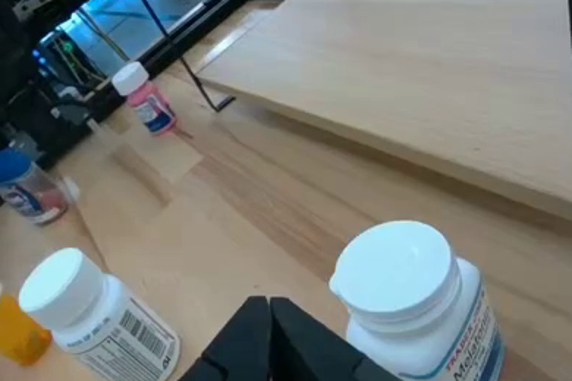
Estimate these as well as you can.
A person stands in front of the camera, facing it. Which of their hands, left or right, is farther from the white-capped white bottle at pixel (408, 287)? right
Would 'it's to the left of the white cap at pixel (62, 289)' be a correct hint for locating the white-capped white bottle at pixel (408, 287) in this photo? no
Suppose we store range-from-camera for the white cap at pixel (62, 289) and the white-capped white bottle at pixel (408, 287). Which gets the maximum of the two ranges, the white-capped white bottle at pixel (408, 287) or the white cap at pixel (62, 289)? the white cap
Which side edge of the frame is the small white-capped bottle at pixel (110, 331) closest to: right or left? left
